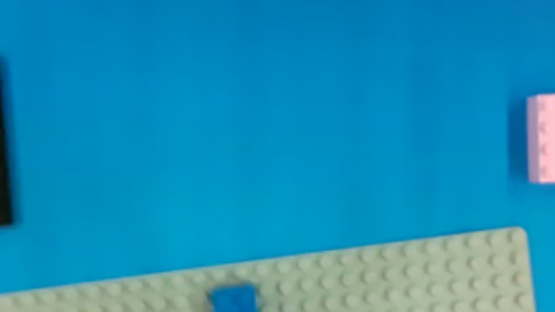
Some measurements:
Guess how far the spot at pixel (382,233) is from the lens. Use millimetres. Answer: Looking through the camera, the spot at pixel (382,233) is about 310 millimetres away.
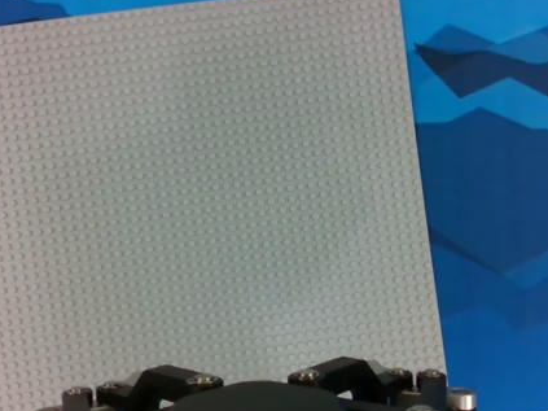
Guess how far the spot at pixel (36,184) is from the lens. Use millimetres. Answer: Looking through the camera, the spot at pixel (36,184) is about 439 millimetres away.
